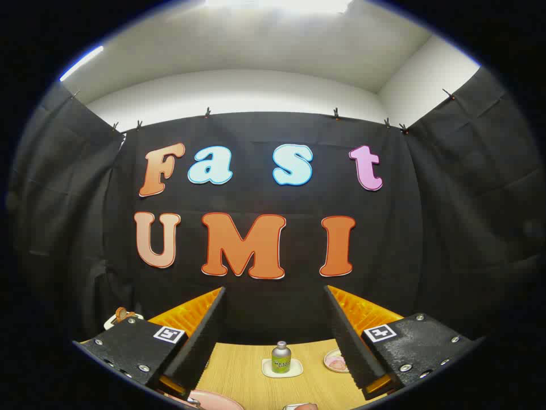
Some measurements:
the depth at the surface at 367,172? I need it in centimeters.
It's 82 cm away.
how far away is the surface at 396,132 from the camera in this shot
I need it in centimeters.
Roughly 92 cm.
Depth reading at the surface at 359,265? I need it in centimeters.
Looks like 70 cm.
If you measured straight from the surface at 367,172 to the surface at 359,265 with a ruler, what would you get? I need it in centimeters.
Best guess: 50 cm.
Distance of the surface at 395,101 from camera < 90 cm? (Y/N)
N.
How far is the surface at 337,254 from where the picture was taken? I need it in centimeters.
It's roughly 71 cm from the lens.
Estimate the camera's range to the surface at 315,189. I need it in centimeters.
Roughly 78 cm.
